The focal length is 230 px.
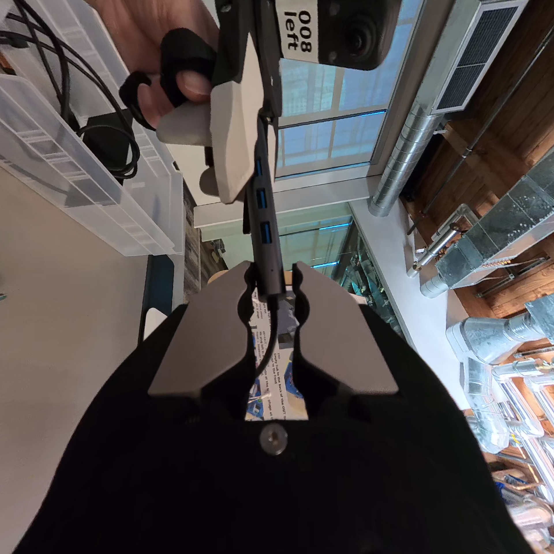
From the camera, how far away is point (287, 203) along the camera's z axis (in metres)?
3.530

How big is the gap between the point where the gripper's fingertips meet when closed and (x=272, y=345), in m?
0.049

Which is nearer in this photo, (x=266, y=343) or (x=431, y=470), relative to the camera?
(x=431, y=470)

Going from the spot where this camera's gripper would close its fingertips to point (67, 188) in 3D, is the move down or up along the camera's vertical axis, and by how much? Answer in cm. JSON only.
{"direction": "up", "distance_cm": 9.8}

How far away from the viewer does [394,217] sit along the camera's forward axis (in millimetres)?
3442

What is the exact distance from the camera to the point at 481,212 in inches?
104.15

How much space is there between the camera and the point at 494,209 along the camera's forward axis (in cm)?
176.7

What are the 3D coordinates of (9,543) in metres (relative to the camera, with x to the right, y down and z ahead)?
(-0.226, 0.226, 0.197)

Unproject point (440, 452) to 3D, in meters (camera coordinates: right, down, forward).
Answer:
(0.036, 0.039, 0.052)

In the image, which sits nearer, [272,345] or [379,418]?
[379,418]

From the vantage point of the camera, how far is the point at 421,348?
8.435 ft

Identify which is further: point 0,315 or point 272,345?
point 0,315

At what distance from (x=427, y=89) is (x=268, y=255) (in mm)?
2881

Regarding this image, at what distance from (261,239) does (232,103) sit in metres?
0.066

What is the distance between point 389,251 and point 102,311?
337.6cm

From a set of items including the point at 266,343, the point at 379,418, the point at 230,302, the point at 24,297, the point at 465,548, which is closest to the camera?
the point at 465,548

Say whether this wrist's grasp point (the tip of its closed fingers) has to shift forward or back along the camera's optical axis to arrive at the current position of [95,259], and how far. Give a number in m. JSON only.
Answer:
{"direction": "forward", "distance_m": 0.206}

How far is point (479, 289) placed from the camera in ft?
9.251

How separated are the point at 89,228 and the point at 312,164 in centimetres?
356.2

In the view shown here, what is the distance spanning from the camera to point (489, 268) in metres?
2.062

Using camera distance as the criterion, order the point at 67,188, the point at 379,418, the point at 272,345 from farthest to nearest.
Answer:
the point at 67,188 → the point at 272,345 → the point at 379,418

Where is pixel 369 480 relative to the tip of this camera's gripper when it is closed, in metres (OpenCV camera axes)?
(0.019, 0.045, -0.101)

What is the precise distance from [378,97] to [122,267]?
3520 mm

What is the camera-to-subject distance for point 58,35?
0.291 meters

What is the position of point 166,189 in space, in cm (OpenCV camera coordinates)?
(-23.1, -18.3, 48.8)

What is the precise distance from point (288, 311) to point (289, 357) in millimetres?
95

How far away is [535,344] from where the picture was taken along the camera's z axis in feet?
7.569
